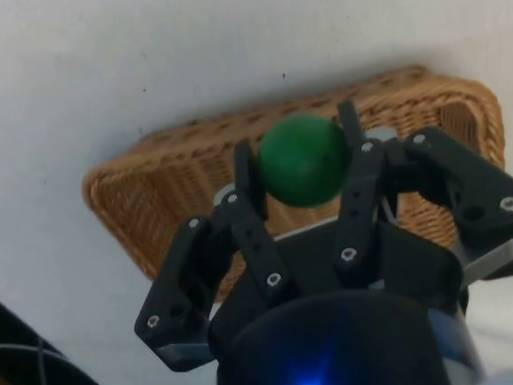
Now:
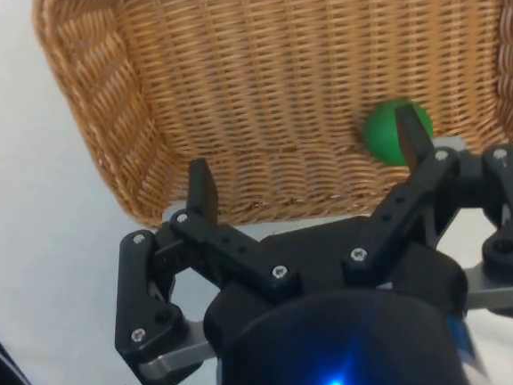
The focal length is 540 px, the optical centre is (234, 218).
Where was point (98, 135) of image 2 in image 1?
[141, 255]
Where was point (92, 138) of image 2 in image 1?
[137, 257]
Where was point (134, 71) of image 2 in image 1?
[160, 197]
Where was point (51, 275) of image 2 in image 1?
[111, 320]
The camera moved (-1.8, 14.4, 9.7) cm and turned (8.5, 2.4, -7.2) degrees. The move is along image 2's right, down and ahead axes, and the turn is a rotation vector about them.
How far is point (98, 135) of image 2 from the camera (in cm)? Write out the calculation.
Match in image 1: (141, 255)
Lens distortion: small
With the camera's turn undone = (141, 255) rotated by (-8.5, -2.4, 7.2) degrees = (106, 323)
Disparity in y = 323 - 135 = 188 px
Pixels from centre = 323 - 218 = 105 px
Depth = (focal length × move down - pixels from centre × move ahead) / disparity = (540 × 14.4 - 105 × 9.7) / 188 = (7776 - 1018.5) / 188 = 6757.5 / 188 = 35.9 cm
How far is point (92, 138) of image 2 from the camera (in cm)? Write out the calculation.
Match in image 1: (137, 257)
Lens distortion: small
With the camera's turn undone = (137, 257) rotated by (-8.5, -2.4, 7.2) degrees = (102, 325)
Disparity in y = 325 - 138 = 187 px
Pixels from centre = 325 - 218 = 107 px
Depth = (focal length × move down - pixels from centre × move ahead) / disparity = (540 × 14.4 - 107 × 9.7) / 187 = (7776 - 1037.9) / 187 = 6738.1 / 187 = 36.0 cm
